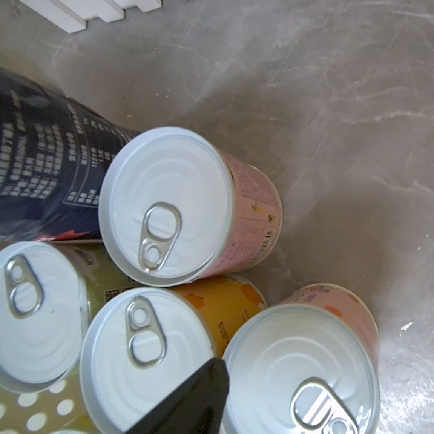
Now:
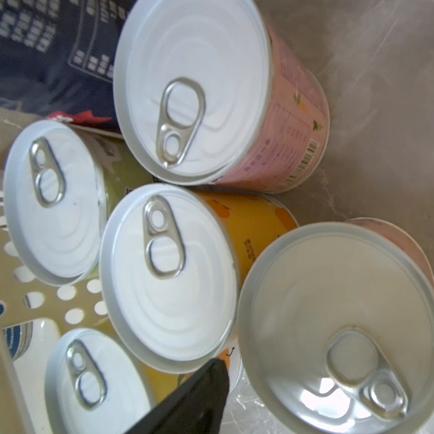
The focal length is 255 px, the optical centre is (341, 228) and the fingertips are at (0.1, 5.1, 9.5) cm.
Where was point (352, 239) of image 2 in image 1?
[303, 314]
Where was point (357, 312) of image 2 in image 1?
[313, 369]
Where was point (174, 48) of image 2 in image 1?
[153, 181]
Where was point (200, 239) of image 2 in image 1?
[180, 329]
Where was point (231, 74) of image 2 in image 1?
[202, 199]
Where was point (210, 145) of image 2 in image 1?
[187, 252]
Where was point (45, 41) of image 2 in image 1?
[46, 192]
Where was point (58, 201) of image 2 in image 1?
[35, 311]
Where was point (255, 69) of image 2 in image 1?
[221, 196]
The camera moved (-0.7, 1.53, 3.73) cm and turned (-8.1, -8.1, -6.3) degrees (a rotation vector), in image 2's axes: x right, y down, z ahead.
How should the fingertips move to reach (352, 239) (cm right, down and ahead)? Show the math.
In image 1: (303, 314)
Lens distortion: small, but non-square pixels can throw off triangulation
Depth ≈ 8.5 cm
Right of the camera = (x - centre x) * depth / focal length = (352 - 341) * 8.5 / 255 = 0.4 cm
Down from the camera = (y - centre y) * depth / focal length = (239 - 228) * 8.5 / 255 = 0.4 cm
From the fingertips = (right, down, depth) - fingertips = (0.4, 0.4, 8.5) - (0.1, 5.1, 9.5) = (0.3, -4.7, -1.0) cm
Between the fingers? no
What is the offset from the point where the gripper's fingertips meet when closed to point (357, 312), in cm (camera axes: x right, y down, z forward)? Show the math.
In image 1: (313, 369)
Lens distortion: small
Corrected for the turn = (313, 369) rotated by (8.1, 8.1, 6.3) degrees = (337, 322)
Shift in x = 337 - 357 = -20 px
Pixels from centre = 337 - 341 = -4 px
Depth = (focal length * move right - pixels from centre * move ahead) / shift = (255 * (-0.7) - (-4) * 3.73) / (-20) = (-178.5 - (-14.92)) / (-20) = -163.58 / (-20) = 8.2 cm
Right of the camera ≈ 0.5 cm
Down from the camera ≈ 2.5 cm
From the fingertips = (right, down, depth) - fingertips = (0.5, 2.5, 8.2) - (0.1, 5.1, 9.5) = (0.4, -2.6, -1.3) cm
Between the fingers? no
